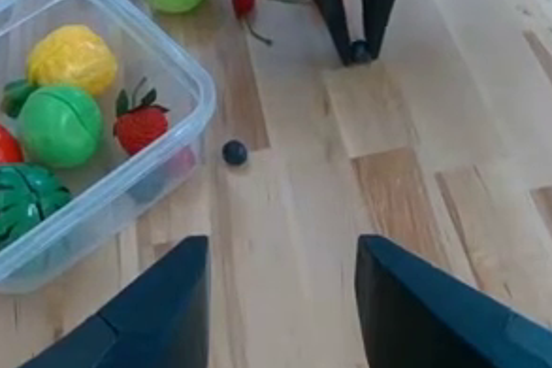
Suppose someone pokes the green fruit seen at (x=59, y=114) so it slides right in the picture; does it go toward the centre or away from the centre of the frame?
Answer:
toward the centre
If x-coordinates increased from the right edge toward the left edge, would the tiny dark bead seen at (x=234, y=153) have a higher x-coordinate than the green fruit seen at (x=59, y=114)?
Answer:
no
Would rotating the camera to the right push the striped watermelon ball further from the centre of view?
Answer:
yes
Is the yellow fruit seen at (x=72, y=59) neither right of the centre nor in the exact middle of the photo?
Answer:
yes
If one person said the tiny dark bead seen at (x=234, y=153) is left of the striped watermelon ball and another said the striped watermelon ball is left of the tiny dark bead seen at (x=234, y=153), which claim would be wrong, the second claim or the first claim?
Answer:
the first claim
